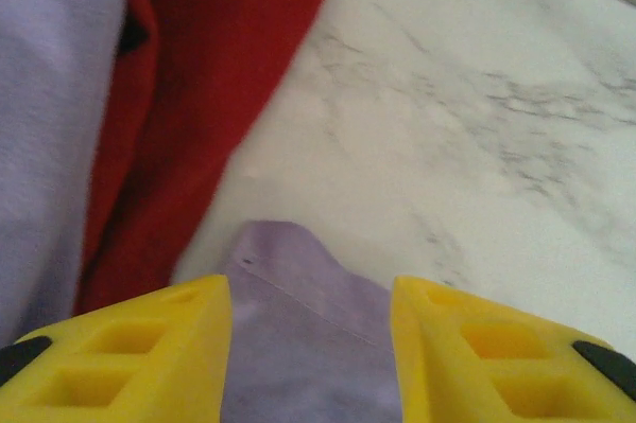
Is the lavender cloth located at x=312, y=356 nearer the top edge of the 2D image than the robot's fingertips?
no

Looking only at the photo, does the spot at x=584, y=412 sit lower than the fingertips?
yes

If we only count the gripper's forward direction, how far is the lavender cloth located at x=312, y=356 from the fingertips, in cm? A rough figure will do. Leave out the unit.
1

